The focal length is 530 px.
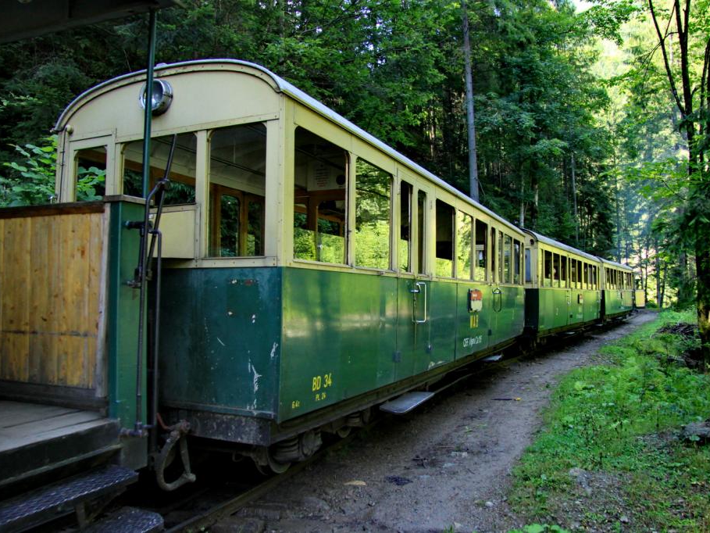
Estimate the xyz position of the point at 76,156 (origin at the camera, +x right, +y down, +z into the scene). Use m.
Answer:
(-2.41, -0.95, 4.51)

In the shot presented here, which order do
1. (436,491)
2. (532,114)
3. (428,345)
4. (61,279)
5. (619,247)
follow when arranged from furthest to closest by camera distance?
(619,247) → (532,114) → (428,345) → (436,491) → (61,279)

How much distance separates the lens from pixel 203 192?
3.80 meters

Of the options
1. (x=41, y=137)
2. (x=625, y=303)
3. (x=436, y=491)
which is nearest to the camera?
(x=436, y=491)

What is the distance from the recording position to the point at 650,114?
12.1 metres

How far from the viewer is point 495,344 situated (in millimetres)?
8936

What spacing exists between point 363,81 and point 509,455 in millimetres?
9995

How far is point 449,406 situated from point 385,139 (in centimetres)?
886

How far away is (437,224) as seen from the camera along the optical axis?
635cm

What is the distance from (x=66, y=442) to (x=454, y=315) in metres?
5.12

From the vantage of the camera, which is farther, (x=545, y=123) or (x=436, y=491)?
(x=545, y=123)

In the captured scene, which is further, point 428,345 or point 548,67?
point 548,67

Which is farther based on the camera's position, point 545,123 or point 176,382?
point 545,123

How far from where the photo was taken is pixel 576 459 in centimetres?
520

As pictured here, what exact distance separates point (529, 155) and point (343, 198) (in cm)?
1928

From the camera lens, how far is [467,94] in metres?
19.0

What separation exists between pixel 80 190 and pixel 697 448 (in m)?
6.45

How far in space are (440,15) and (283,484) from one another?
1320cm

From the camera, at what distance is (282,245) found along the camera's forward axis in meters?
3.46

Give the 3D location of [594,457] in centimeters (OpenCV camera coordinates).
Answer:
(234, 187, 523)

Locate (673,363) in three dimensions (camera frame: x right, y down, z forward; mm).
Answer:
(7159, 2169, 12071)

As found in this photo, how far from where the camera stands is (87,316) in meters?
2.93

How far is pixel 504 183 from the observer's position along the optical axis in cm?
2633
